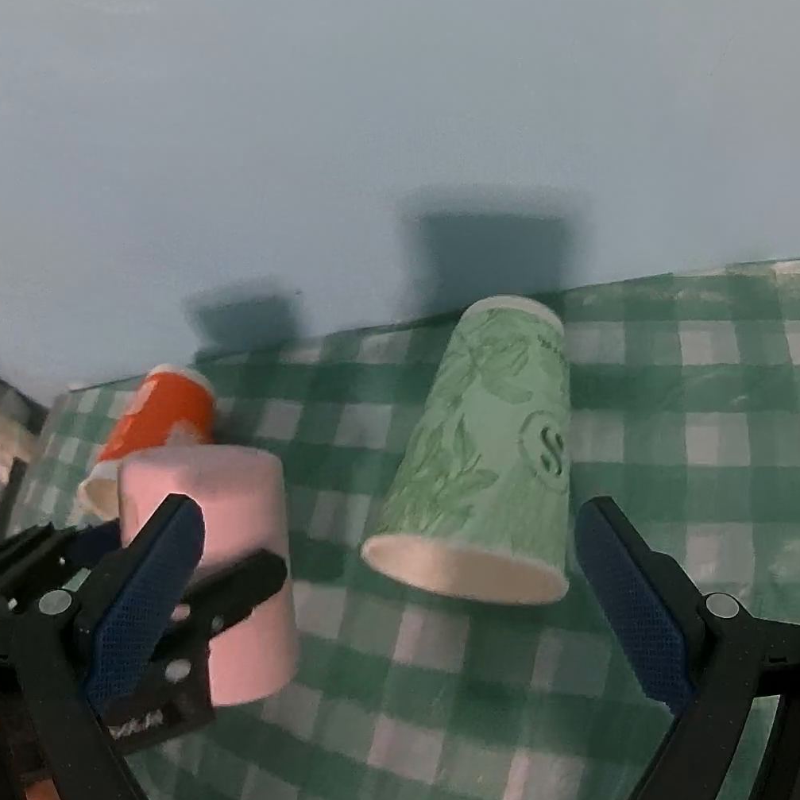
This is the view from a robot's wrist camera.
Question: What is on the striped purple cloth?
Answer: The cloth is actually green and white checked, and it has cups and a pink object on it.

Question: Tell me if the green paper cup at (486, 458) would slide into a 1 inch opening without touching the sides. (yes/no)
Answer: No

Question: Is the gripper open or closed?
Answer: It is open.

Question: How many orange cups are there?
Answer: There is one orange cup.

